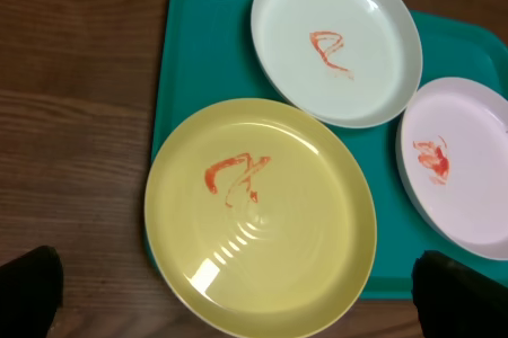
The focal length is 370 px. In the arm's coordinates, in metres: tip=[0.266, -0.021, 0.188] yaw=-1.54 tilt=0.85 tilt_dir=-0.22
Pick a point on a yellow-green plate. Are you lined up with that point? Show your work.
Yellow-green plate: pixel (261, 211)
Spot straight below the gripper: (167, 270)
Offset right in the picture ≈ 0.072 m
Offset up in the picture ≈ 0.046 m
Picture right, in the arm's axes = (cos(yaw), sin(yaw)) = (cos(-1.54), sin(-1.54)) = (0.031, -1.000)
Picture up, in the arm's axes = (-sin(yaw), cos(yaw)) = (1.000, 0.031)
Move = offset right × picture right + offset up × picture up = 0.072 × (0.031, -1.000) + 0.046 × (1.000, 0.031) = (0.048, -0.071) m
New position = tip + move = (0.266, -0.021) + (0.048, -0.071) = (0.314, -0.092) m
Distance to move = √(0.048² + (-0.071)²) = 0.086 m
Lined up (within 0.02 m)? 0.086 ≥ 0.02, so no
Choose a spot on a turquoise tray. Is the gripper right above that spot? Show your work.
Turquoise tray: pixel (210, 74)
Spot straight below the gripper: (167, 270)
Offset right in the picture ≈ 0.029 m
Offset up in the picture ≈ 0.168 m
Picture right, in the arm's axes = (cos(yaw), sin(yaw)) = (cos(-1.54), sin(-1.54)) = (0.031, -1.000)
Picture up, in the arm's axes = (-sin(yaw), cos(yaw)) = (1.000, 0.031)
Move = offset right × picture right + offset up × picture up = 0.029 × (0.031, -1.000) + 0.168 × (1.000, 0.031) = (0.169, -0.024) m
New position = tip + move = (0.266, -0.021) + (0.169, -0.024) = (0.435, -0.045) m
Distance to move = √(0.169² + (-0.024)²) = 0.171 m
Lined up (within 0.02 m)? 0.171 ≥ 0.02, so no
